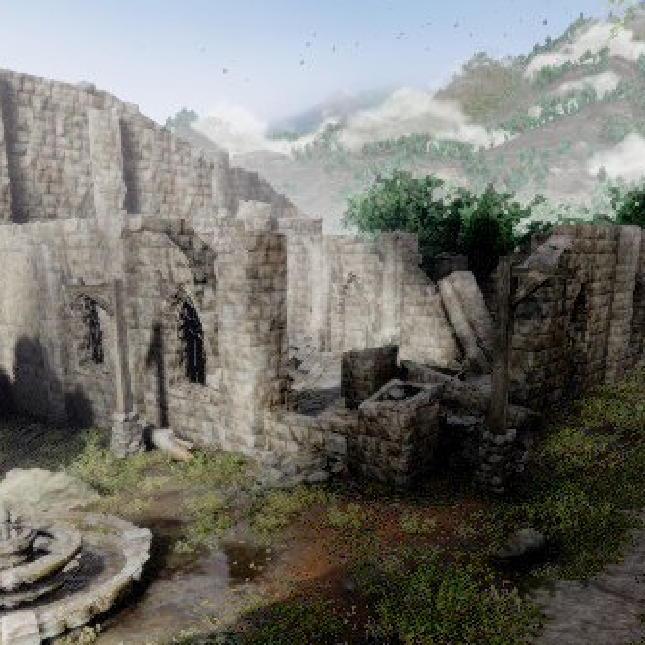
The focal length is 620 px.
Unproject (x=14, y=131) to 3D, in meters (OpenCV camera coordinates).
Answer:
(-12.26, -7.37, 26.53)

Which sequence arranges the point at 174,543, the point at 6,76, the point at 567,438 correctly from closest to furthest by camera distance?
the point at 174,543 → the point at 567,438 → the point at 6,76

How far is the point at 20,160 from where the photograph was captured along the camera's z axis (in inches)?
1052

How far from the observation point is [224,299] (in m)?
16.1

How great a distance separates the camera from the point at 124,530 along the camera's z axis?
410 inches

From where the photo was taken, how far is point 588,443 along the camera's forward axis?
15044 mm

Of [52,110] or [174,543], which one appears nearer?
[174,543]

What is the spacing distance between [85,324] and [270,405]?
9.40 m

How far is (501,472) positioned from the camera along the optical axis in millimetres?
12548

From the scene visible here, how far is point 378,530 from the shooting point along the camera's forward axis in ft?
36.1

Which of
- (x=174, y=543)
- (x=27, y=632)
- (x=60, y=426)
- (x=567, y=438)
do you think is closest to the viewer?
(x=27, y=632)

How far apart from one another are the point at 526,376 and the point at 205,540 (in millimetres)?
11259

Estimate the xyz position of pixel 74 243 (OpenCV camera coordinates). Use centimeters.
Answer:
(-819, -245, 2135)

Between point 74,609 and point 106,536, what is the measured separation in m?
2.64

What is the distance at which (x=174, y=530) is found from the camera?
37.2ft

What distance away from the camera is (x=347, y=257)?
32.0 metres

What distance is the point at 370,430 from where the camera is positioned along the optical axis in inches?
523

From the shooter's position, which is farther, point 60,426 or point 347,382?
point 60,426

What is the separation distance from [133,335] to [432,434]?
33.5 feet

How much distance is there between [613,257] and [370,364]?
10.3 metres

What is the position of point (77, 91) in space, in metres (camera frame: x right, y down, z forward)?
(-10.36, -9.57, 28.44)

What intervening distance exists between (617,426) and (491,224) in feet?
70.9

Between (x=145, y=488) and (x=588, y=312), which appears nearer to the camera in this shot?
(x=145, y=488)
